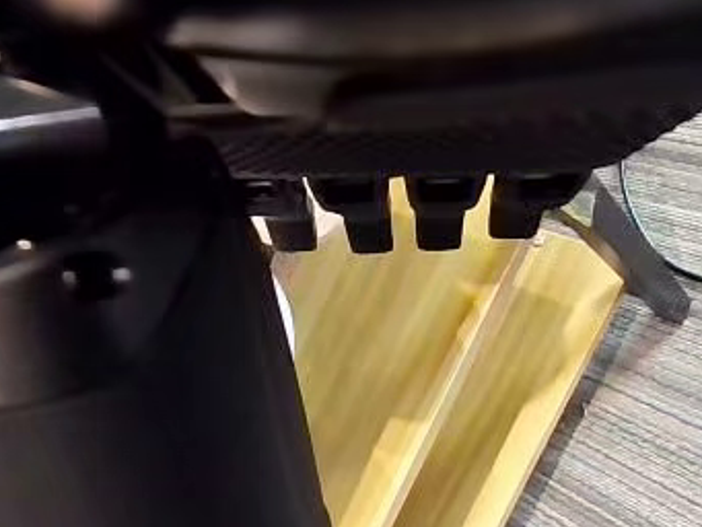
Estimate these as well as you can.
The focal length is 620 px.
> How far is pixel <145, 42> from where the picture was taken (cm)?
5.1 centimeters
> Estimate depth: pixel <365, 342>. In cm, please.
39.9 centimeters
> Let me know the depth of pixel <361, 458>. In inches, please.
15.4 inches
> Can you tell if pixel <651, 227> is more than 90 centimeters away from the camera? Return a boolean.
False
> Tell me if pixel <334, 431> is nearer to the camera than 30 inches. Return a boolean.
True
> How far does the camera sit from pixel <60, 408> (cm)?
4.5 centimeters
